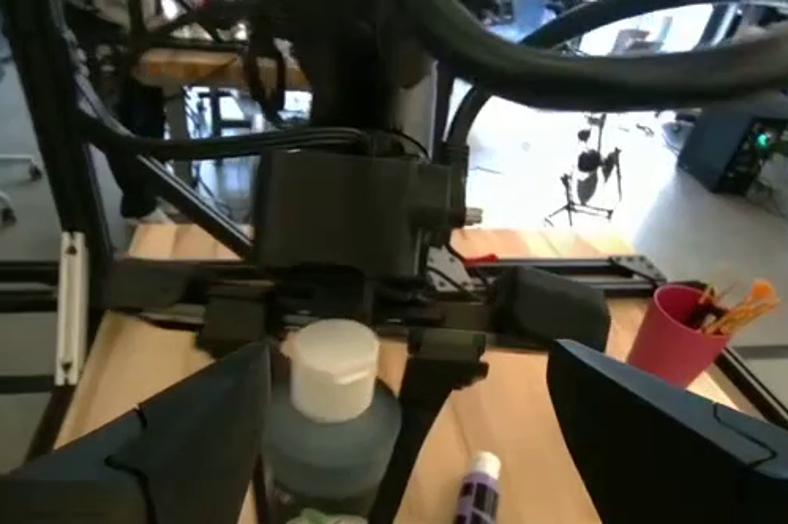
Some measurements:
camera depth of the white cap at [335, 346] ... 15.7 cm
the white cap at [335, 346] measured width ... 2.6 cm
